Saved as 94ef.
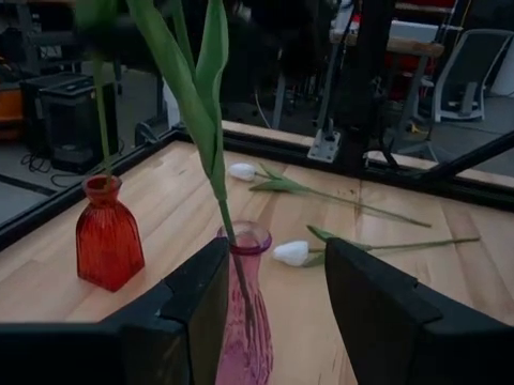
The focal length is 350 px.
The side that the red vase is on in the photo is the left.
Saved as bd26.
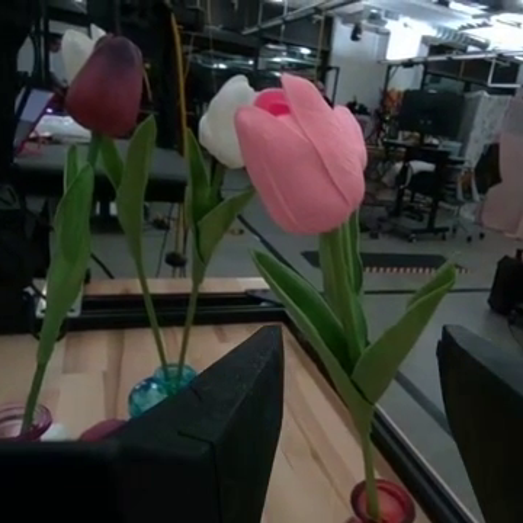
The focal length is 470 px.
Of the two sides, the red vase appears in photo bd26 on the right.
